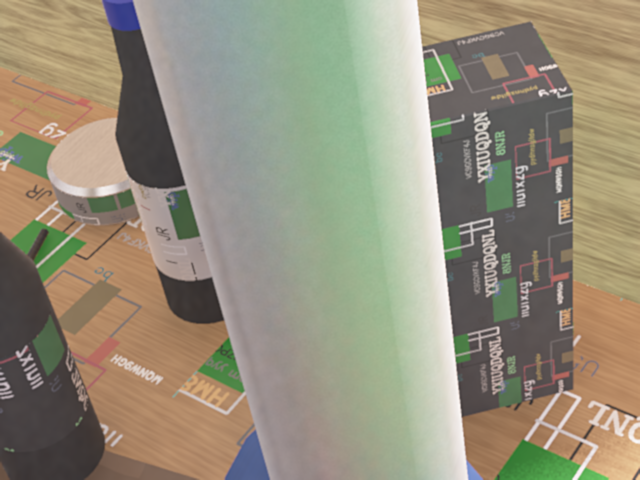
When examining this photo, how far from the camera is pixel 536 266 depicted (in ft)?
2.158

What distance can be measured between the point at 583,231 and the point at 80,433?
1.464 feet

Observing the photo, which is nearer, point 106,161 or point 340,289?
point 340,289

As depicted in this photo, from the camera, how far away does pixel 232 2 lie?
31.9 centimetres

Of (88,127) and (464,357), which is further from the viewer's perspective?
(88,127)

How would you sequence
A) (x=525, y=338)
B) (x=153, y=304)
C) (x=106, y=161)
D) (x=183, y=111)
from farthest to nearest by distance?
1. (x=106, y=161)
2. (x=153, y=304)
3. (x=525, y=338)
4. (x=183, y=111)

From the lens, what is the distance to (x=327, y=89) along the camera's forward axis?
0.340 m

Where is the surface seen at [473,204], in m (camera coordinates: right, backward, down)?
(0.075, -0.620, -0.017)

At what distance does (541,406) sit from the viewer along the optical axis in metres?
0.727

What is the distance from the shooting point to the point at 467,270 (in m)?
0.650

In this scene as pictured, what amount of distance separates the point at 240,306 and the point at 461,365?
310mm

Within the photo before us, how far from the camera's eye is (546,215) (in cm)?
63.5

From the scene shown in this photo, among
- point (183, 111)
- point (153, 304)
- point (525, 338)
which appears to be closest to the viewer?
point (183, 111)

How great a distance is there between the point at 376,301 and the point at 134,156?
35.1cm

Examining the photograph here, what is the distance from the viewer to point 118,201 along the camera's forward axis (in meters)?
0.874

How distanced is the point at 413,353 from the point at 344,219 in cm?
7.3

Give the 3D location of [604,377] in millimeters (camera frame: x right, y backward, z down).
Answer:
(164, -736, 79)

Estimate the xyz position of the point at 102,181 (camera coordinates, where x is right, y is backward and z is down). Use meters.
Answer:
(-0.149, -0.873, -0.040)

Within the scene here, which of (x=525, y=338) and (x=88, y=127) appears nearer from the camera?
(x=525, y=338)

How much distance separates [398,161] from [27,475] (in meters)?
0.420

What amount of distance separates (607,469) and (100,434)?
28.7 centimetres

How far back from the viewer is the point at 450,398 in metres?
0.465

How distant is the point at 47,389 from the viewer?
0.676 m
